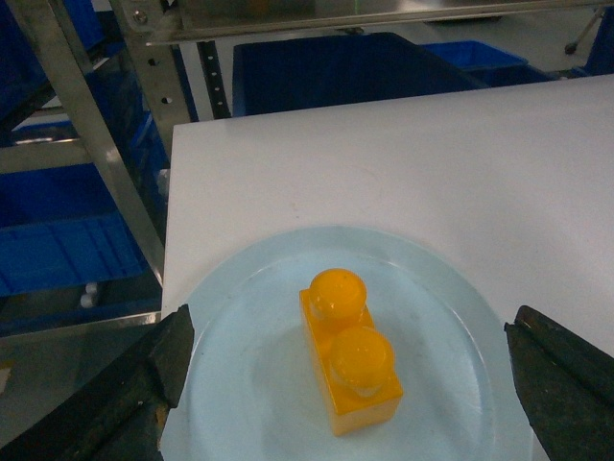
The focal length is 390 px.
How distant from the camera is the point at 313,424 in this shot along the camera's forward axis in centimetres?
18.6

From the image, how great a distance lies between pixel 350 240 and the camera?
252 millimetres

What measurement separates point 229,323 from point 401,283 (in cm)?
10.6

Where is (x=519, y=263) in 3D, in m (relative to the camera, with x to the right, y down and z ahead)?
(0.136, 0.015, 0.254)

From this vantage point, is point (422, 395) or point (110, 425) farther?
point (422, 395)

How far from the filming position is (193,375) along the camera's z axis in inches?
7.93

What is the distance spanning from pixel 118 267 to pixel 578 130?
80.0 centimetres

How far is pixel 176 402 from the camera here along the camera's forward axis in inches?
3.63

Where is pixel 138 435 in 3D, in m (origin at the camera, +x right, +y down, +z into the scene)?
(-0.034, 0.039, 0.077)

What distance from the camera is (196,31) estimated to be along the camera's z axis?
321 millimetres

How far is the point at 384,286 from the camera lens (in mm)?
239

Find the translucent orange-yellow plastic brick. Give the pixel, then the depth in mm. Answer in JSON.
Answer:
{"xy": [350, 351], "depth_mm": 152}

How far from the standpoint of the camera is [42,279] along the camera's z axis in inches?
30.80

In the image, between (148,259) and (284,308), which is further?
(148,259)

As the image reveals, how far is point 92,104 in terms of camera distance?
43.6cm

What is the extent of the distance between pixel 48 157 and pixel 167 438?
445mm

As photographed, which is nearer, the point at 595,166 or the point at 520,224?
the point at 520,224

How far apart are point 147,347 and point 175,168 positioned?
0.27m
